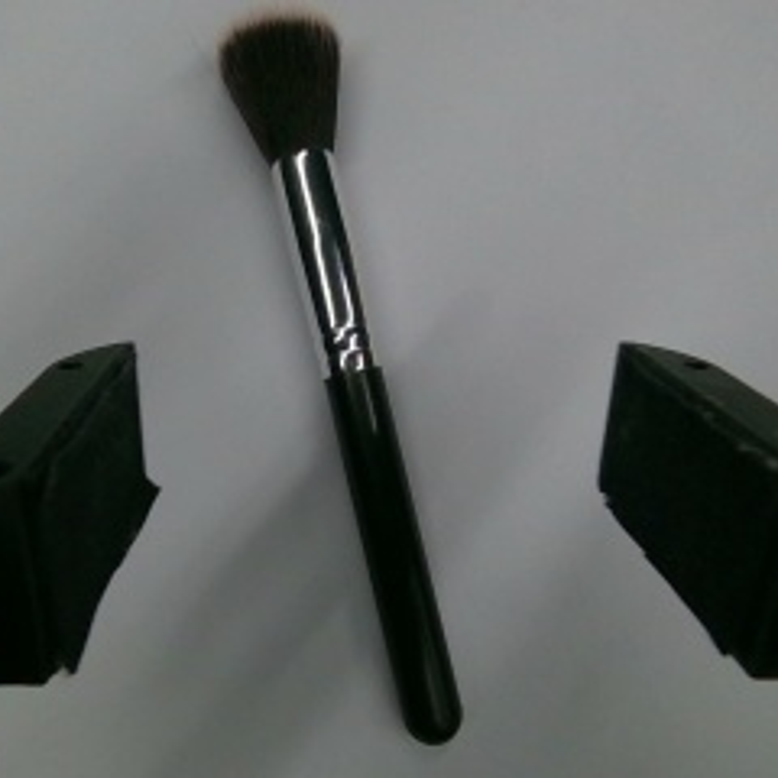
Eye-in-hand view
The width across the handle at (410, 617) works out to 1.2 cm.
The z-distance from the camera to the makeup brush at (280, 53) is 14.0 cm.
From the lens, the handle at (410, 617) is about 13.8 cm away.
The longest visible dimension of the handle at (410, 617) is 7.4 cm.
